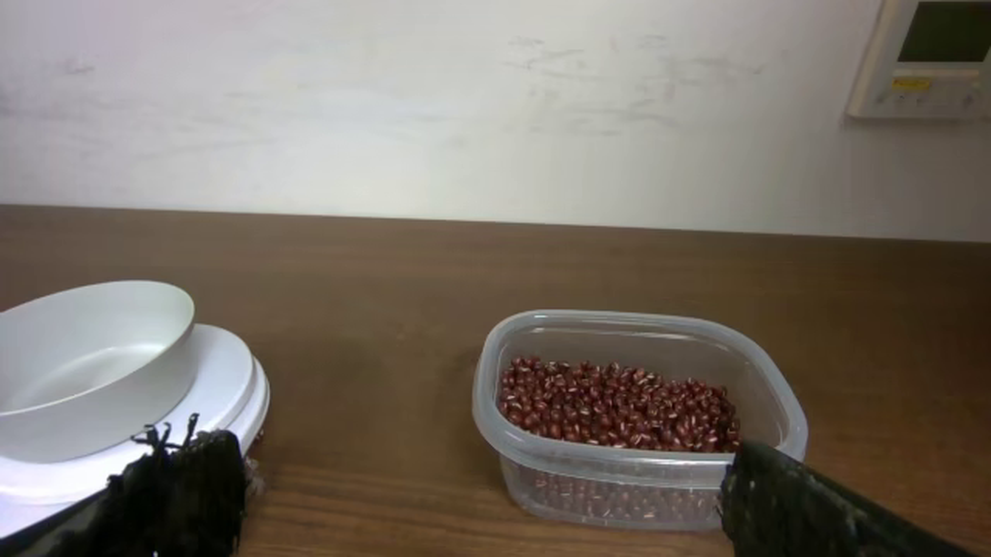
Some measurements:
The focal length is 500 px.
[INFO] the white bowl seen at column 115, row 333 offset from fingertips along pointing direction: 209 millimeters
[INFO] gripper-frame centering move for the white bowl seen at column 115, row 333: Left by 249 millimeters, down by 98 millimeters
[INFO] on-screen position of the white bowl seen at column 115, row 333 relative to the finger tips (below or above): Above
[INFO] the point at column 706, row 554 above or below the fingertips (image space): Below
